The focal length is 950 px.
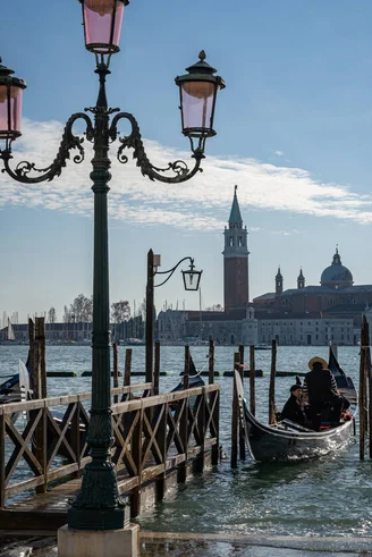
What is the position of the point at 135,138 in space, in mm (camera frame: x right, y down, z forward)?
(-279, -770, 5214)

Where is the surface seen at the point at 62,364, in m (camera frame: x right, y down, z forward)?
(-7.97, 5.58, 61.35)

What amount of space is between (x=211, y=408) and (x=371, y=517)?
9.04 ft

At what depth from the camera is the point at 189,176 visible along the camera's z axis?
203 inches

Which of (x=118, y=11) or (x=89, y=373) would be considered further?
(x=89, y=373)

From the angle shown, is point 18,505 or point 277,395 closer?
point 18,505

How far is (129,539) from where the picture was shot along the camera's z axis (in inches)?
193

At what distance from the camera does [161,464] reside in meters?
8.53

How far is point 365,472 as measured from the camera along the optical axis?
474 inches

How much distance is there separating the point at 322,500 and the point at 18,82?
616 centimetres

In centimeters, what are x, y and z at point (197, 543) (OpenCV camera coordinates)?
(7, 153, 546)

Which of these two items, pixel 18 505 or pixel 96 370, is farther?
pixel 18 505

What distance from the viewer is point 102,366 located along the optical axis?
16.4ft

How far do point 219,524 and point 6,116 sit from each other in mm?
4417

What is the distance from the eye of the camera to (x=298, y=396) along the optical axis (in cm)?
1284

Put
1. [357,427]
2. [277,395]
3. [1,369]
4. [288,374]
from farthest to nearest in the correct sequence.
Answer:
[1,369] > [288,374] > [277,395] > [357,427]

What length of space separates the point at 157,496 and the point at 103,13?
4.98m

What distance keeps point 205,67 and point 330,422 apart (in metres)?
8.85

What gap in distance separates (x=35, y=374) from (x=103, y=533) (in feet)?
27.1

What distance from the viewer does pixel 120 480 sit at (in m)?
7.47

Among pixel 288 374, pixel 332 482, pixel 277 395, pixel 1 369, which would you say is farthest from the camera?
pixel 1 369

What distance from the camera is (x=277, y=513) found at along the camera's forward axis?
8.96 m

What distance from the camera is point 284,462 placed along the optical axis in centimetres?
1169
